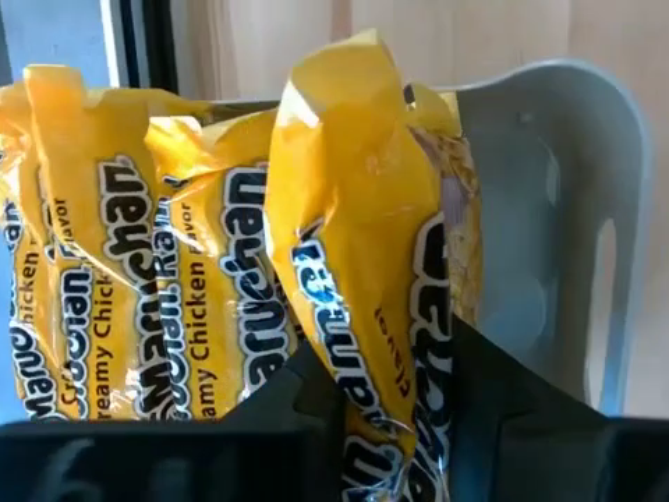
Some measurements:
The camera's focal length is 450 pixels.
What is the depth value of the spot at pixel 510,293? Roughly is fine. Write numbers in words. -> Nineteen centimetres.
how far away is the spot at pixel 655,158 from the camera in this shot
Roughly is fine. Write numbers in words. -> Seventeen centimetres.
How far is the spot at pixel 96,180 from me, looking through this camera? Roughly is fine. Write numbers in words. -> Thirteen centimetres.
